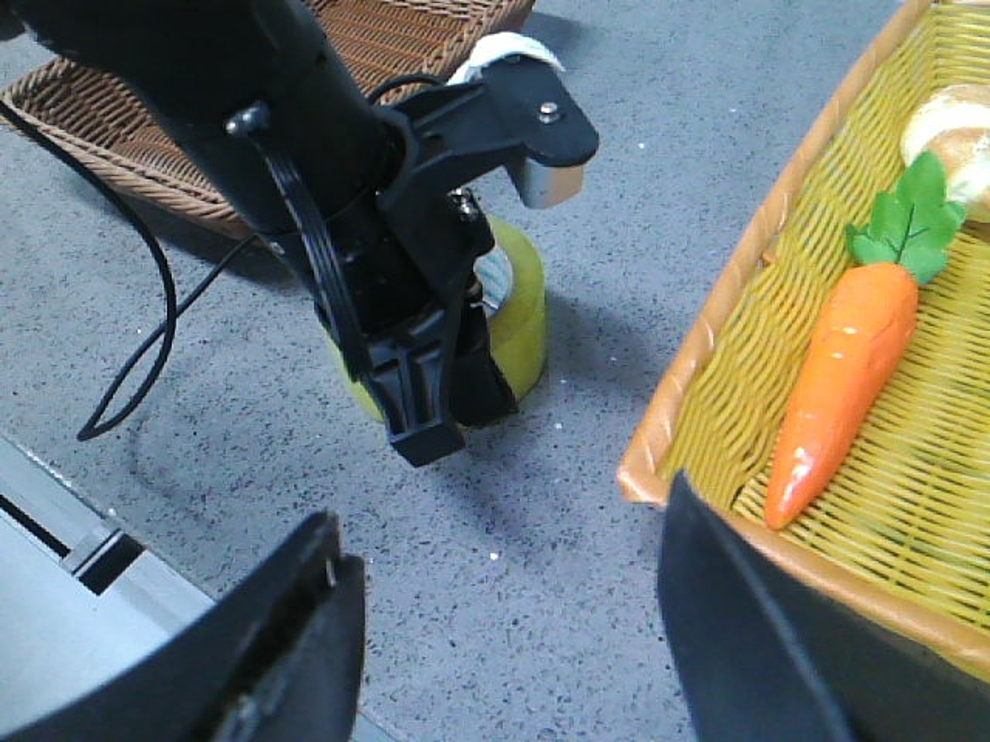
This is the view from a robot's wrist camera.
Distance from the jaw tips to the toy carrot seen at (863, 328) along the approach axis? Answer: Roughly 219 mm.
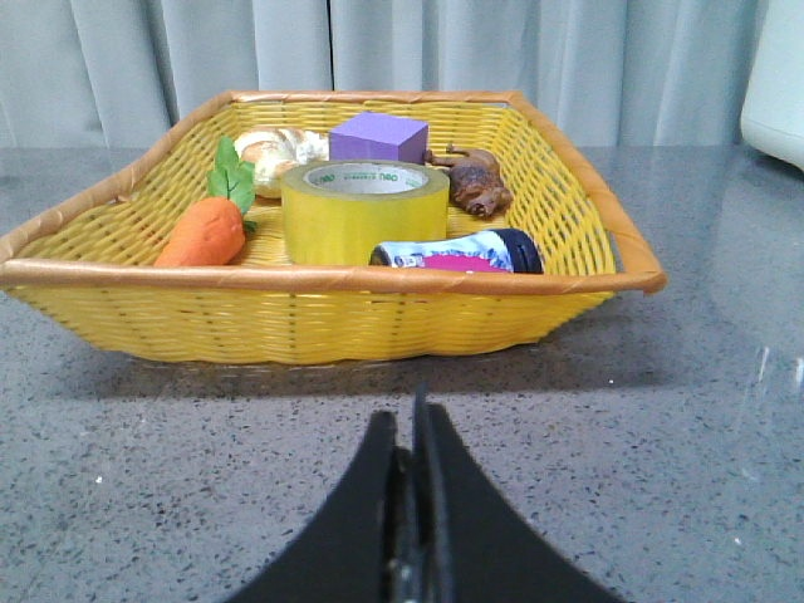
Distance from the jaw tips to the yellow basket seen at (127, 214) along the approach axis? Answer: Roughly 271 mm.
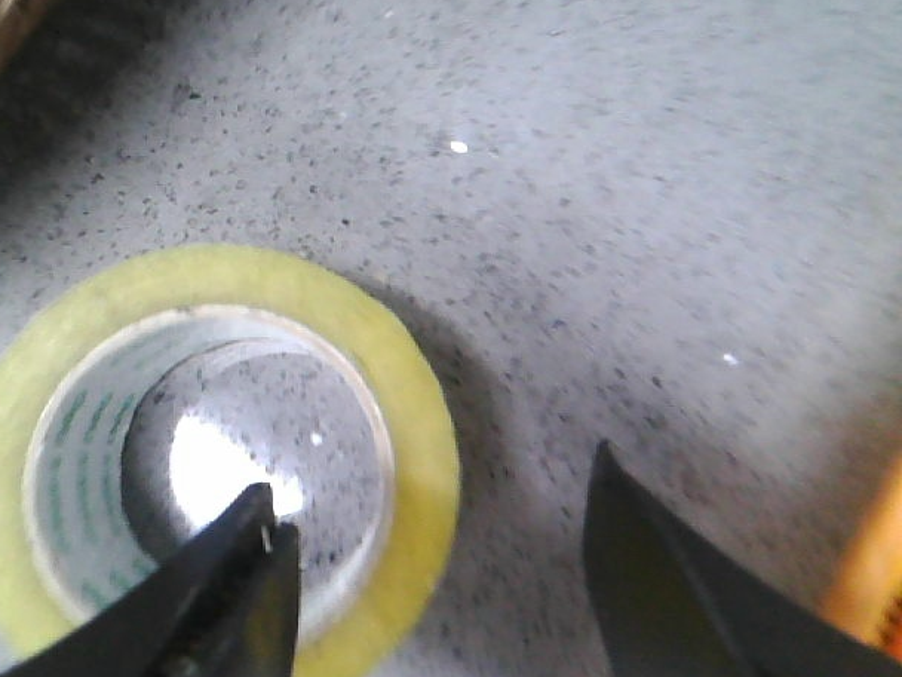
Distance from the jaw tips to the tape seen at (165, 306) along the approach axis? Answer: Roughly 59 mm.
